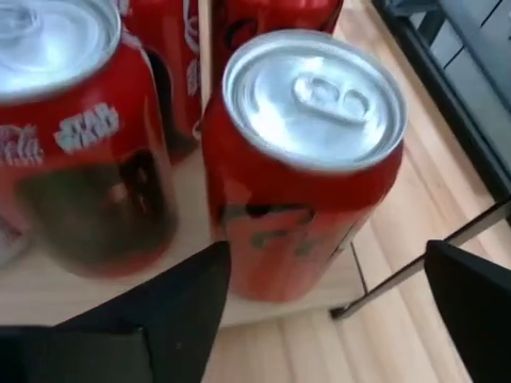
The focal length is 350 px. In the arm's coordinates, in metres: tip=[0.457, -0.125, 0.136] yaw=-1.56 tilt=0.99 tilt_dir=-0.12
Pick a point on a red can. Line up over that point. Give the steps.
Red can: at (309, 160)
Going straight down, the gripper lands at: (274, 344)
Error right in the image ≈ -0.014 m, ignoring height (the point only appears right of the landing spot because of the viewpoint)
Error up in the image ≈ 0.012 m
Image right, in the arm's axes = (cos(yaw), sin(yaw)) = (cos(-1.56), sin(-1.56)) = (0.011, -1.000)
Image up, in the arm's axes = (-sin(yaw), cos(yaw)) = (1.000, 0.011)
Move = error right × image right + error up × image up = -0.014 × (0.011, -1.000) + 0.012 × (1.000, 0.011) = (0.012, 0.014) m
New position = tip + move = (0.457, -0.125) + (0.012, 0.014) = (0.469, -0.111) m
Distance to move = √(0.012² + 0.014²) = 0.018 m
Lined up to begin with (within 0.02 m)? 0.018 < 0.02, so yes
